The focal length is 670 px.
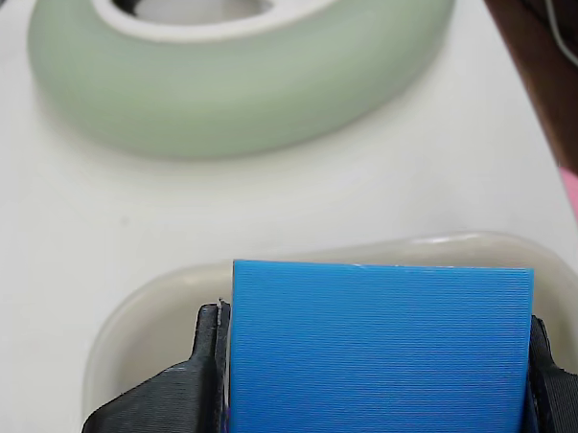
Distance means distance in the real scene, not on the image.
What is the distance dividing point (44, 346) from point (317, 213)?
0.533ft

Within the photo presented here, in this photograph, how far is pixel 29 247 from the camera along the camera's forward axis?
0.36 m

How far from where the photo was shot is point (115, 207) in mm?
365

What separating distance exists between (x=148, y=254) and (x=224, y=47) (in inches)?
4.71

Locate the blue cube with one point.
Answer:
[379,352]

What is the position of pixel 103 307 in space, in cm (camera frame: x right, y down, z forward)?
(-9.7, 4.7, 33.1)

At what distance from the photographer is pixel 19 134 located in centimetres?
40.8

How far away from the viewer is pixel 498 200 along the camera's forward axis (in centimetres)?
33.8

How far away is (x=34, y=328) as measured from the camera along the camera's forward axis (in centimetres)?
32.6

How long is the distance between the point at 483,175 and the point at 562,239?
0.06m

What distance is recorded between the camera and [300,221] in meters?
0.35

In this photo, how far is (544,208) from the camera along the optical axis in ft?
1.09

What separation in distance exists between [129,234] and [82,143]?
79 millimetres

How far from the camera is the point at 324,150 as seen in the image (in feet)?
1.22

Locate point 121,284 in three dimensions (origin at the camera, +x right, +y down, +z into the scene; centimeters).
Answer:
(-8.8, 3.6, 33.7)
